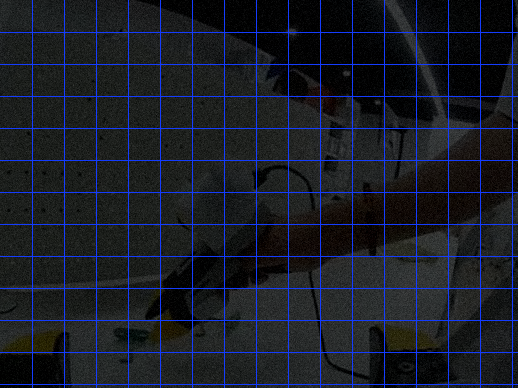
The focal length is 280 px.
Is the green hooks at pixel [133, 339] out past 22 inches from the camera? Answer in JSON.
{"value": false}
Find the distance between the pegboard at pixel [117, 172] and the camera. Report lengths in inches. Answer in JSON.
{"value_in": 13.9}
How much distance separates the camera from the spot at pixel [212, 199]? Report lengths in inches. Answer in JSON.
{"value_in": 8.8}
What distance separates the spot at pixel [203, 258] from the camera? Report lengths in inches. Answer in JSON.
{"value_in": 11.1}
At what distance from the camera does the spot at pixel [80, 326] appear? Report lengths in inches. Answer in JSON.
{"value_in": 10.3}
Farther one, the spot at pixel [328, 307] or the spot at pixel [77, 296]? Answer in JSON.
{"value": "spot at pixel [328, 307]"}
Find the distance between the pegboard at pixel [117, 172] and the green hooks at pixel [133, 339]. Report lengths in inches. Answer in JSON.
{"value_in": 9.0}
